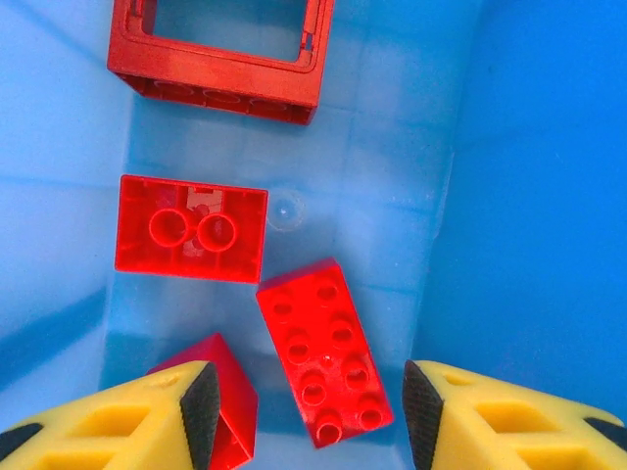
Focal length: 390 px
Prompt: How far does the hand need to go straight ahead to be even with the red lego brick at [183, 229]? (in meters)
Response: 0.049m

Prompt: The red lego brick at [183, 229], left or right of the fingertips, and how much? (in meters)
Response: left: 0.042m

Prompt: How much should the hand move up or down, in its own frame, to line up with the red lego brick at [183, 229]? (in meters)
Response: up: 0.018m

